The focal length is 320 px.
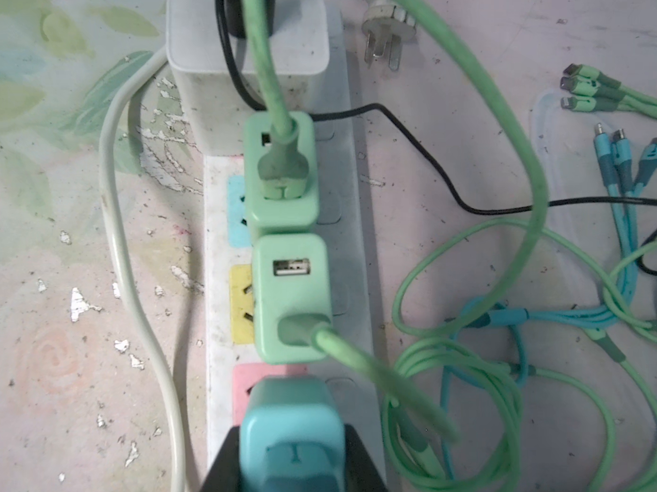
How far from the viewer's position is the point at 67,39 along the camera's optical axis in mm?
178

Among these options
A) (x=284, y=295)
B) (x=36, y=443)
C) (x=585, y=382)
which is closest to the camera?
(x=284, y=295)

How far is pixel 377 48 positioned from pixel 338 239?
0.135m

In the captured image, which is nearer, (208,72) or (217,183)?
(208,72)

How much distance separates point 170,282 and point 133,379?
0.163 ft

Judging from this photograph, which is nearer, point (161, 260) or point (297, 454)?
point (297, 454)

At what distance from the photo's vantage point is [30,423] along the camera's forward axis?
136 mm

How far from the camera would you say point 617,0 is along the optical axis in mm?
275

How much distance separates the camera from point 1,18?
17.2 centimetres

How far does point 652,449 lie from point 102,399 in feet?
1.021

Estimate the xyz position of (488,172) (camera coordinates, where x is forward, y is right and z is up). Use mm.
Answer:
(222, 99, 43)

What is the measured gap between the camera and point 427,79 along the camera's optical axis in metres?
0.226

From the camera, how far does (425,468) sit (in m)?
0.147

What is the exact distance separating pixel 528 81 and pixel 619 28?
0.091 metres

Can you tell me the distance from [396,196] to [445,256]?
0.044 m

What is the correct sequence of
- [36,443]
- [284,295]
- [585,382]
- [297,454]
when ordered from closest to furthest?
[297,454]
[284,295]
[36,443]
[585,382]

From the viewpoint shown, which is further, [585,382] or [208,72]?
[585,382]

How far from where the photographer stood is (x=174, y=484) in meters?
0.142

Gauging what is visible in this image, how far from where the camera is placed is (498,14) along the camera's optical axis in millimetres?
250

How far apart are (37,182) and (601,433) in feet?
1.142

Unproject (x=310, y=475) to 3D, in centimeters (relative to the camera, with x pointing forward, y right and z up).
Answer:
(6.7, -0.4, -4.6)

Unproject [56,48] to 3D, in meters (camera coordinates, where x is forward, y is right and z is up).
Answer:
(0.176, -0.163, 0.111)

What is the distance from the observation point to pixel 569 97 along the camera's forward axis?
248 mm
